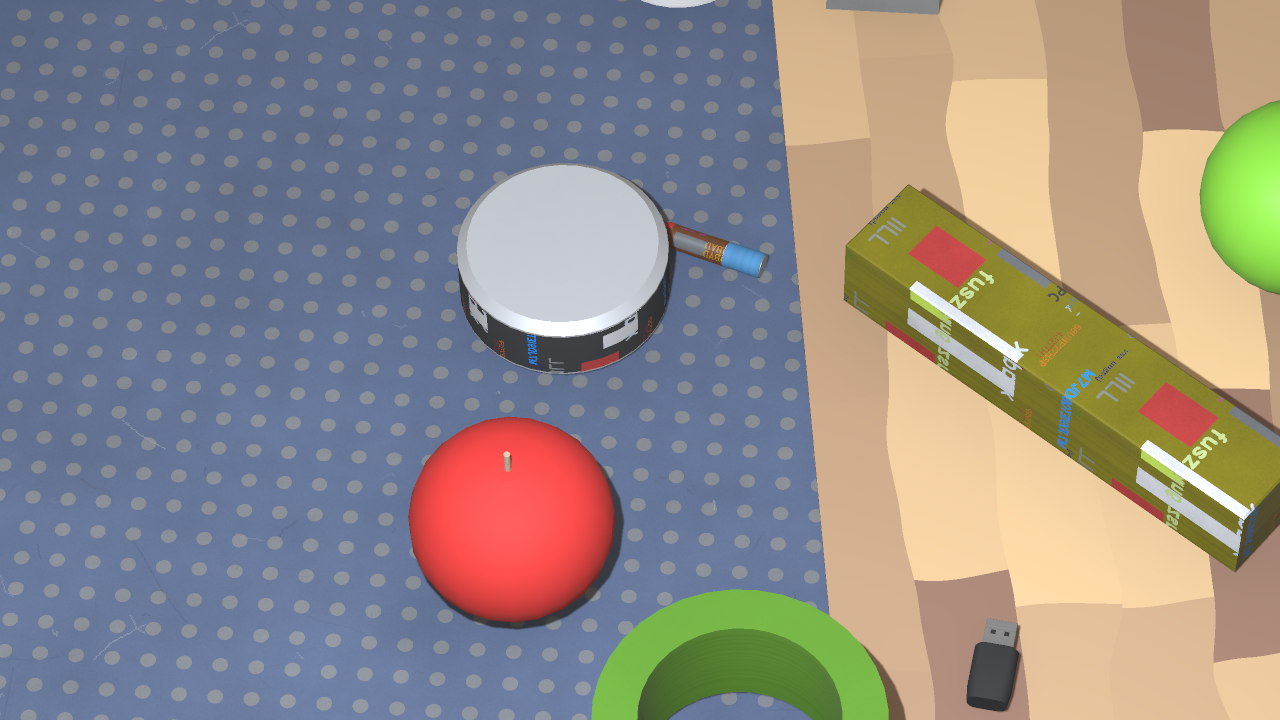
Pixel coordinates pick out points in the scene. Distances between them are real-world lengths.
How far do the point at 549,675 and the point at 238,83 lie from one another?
31.7 cm

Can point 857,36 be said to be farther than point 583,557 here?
Yes

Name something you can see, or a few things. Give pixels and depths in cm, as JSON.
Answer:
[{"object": "USB stick", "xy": [993, 667], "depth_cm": 172.7}, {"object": "can", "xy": [563, 268], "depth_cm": 180.5}]

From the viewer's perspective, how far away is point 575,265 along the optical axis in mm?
1806

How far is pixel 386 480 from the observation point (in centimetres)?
179.2

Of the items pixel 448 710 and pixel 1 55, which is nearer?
pixel 448 710

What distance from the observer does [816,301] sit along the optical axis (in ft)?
6.016

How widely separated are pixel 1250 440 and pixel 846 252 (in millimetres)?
180

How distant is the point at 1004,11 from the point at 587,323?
0.825 ft

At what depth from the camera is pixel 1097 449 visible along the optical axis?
1769 millimetres

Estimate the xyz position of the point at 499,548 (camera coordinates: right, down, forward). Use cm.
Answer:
(-5.3, 7.1, 170.1)

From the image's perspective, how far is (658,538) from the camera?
177.5 cm

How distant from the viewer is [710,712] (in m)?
1.732

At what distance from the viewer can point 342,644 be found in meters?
1.751

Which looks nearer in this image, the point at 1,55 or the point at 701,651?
the point at 701,651

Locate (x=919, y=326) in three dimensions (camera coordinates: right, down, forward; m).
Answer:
(0.111, -0.013, 1.803)

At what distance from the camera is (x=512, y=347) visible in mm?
1807

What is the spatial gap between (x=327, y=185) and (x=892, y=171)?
23.3 cm
